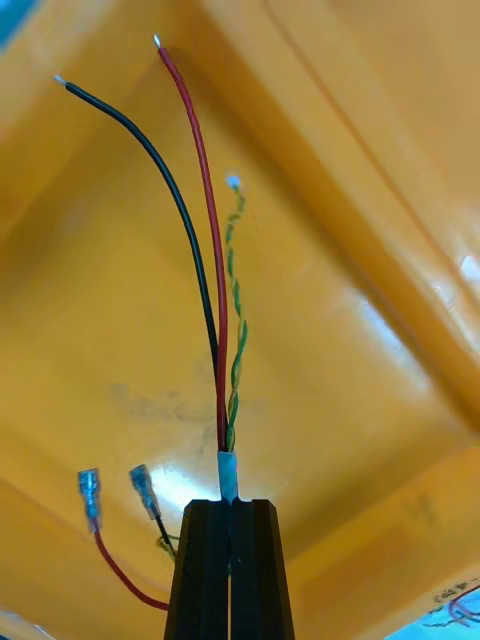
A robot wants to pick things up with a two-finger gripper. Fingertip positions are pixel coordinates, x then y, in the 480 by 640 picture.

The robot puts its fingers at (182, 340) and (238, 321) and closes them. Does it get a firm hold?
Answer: Yes

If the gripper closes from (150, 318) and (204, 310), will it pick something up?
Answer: No

